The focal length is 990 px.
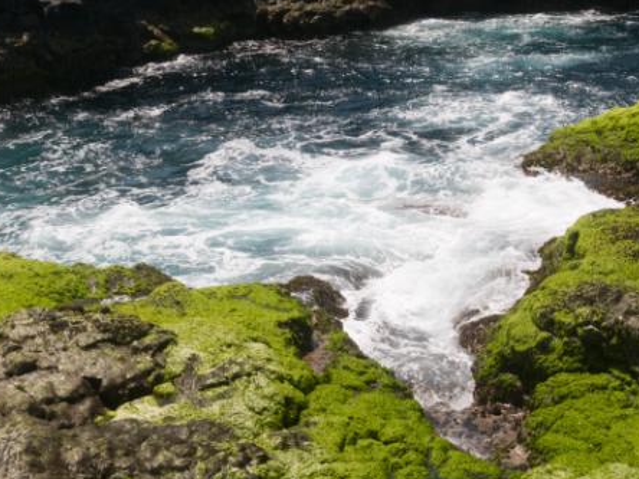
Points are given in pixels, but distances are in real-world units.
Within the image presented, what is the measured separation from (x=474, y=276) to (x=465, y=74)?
81.1ft

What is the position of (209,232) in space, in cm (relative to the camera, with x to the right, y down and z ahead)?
(-351, -25, 3197)

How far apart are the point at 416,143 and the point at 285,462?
24085 millimetres

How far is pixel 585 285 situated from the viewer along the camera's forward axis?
2123 centimetres

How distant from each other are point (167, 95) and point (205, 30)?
8385mm

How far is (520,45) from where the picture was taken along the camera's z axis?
54.1 meters

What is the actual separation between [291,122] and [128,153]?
23.9 feet

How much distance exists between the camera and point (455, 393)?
2128cm

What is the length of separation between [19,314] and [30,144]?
22737 mm

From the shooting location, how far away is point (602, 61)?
1966 inches

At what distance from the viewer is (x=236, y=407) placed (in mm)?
18441

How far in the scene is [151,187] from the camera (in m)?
36.8

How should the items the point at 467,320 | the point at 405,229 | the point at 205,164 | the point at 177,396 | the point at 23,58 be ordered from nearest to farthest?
the point at 177,396 < the point at 467,320 < the point at 405,229 < the point at 205,164 < the point at 23,58

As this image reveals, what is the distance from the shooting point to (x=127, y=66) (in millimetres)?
52170

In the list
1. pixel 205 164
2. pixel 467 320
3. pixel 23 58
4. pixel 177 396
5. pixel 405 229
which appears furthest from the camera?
pixel 23 58

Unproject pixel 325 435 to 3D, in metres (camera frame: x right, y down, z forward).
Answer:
(0.13, 3.51, 18.14)

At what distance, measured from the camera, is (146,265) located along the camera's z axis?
26.6 meters

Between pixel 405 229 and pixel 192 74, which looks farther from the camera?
pixel 192 74

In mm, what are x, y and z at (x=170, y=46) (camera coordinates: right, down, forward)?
(-8083, -10495, 53755)

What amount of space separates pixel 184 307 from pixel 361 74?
29.7m

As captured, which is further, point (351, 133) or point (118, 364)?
point (351, 133)

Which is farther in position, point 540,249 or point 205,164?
point 205,164

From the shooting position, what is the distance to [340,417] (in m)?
18.8
